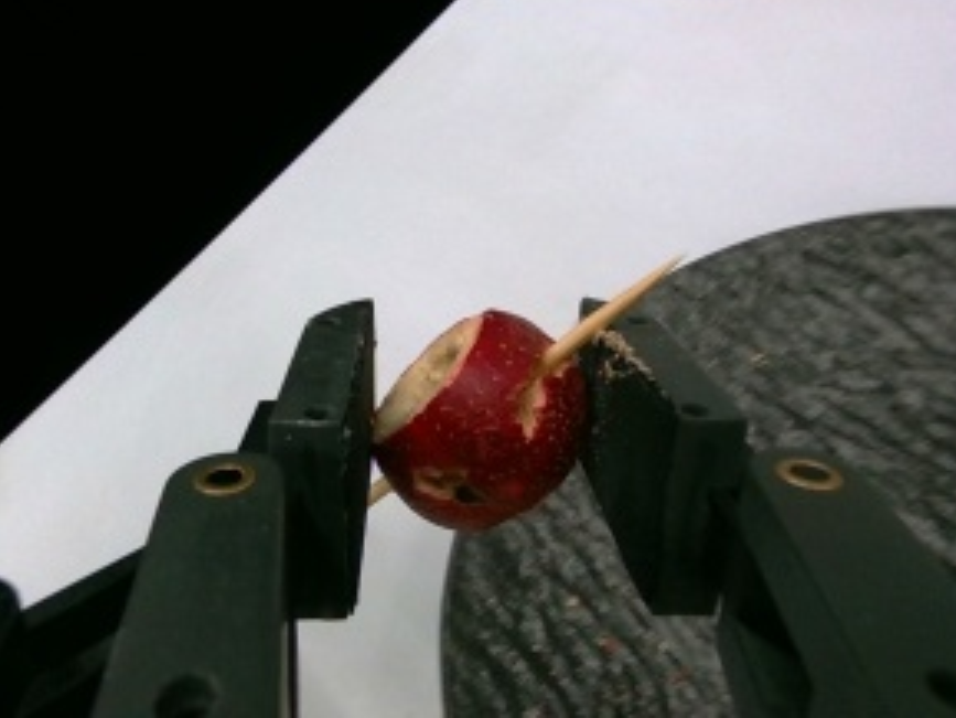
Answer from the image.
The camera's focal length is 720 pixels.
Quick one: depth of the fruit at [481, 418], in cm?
around 8.9 cm
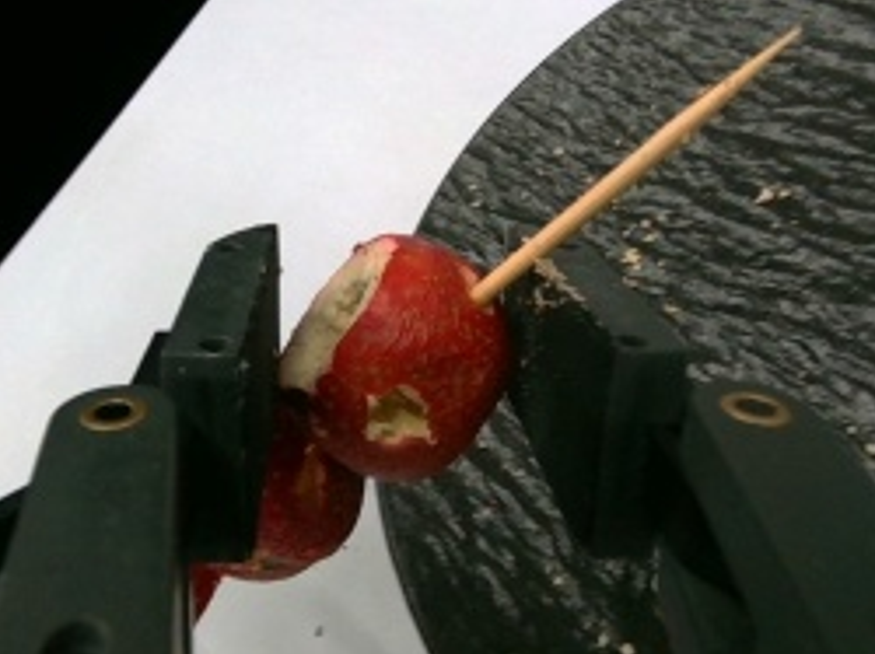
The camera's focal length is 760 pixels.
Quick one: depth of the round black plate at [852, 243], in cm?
around 14.6 cm
